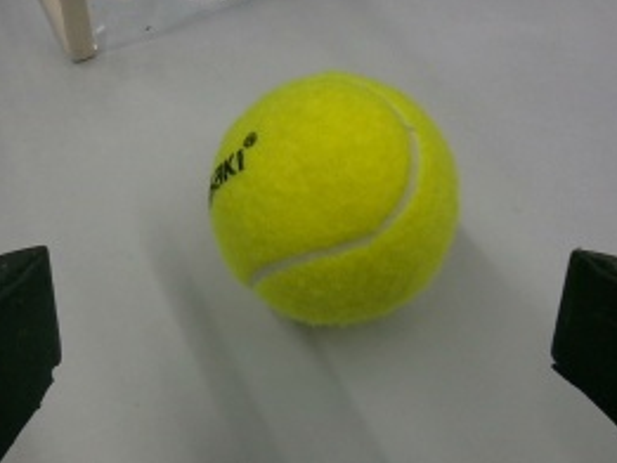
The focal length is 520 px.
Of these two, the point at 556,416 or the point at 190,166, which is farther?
the point at 190,166

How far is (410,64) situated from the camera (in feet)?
0.710

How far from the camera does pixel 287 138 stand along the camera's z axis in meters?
0.116

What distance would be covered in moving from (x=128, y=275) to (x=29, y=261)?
3.57 inches

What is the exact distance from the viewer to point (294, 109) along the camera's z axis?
120 mm

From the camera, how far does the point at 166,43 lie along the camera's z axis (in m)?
0.215

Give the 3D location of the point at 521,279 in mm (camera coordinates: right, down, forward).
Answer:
(68, 16, 173)

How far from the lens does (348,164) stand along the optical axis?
4.41 inches

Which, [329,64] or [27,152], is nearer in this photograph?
[27,152]

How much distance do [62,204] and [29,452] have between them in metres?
0.082

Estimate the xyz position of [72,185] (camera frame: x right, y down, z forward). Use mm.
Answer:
(-86, -17, 179)

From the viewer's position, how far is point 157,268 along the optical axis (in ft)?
0.545

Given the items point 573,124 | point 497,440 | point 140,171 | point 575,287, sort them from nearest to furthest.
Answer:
point 575,287, point 497,440, point 140,171, point 573,124

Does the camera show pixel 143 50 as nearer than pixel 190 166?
No

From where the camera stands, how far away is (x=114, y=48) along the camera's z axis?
212mm

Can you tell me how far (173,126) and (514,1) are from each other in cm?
16.4

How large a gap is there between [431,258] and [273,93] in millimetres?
56

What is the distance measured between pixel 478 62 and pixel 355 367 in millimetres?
139

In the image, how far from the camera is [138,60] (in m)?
0.210

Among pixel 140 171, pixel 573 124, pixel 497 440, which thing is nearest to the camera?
pixel 497 440

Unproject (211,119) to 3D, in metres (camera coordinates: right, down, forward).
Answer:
(-0.038, -0.044, 0.197)

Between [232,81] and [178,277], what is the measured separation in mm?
88

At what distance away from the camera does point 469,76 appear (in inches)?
8.48
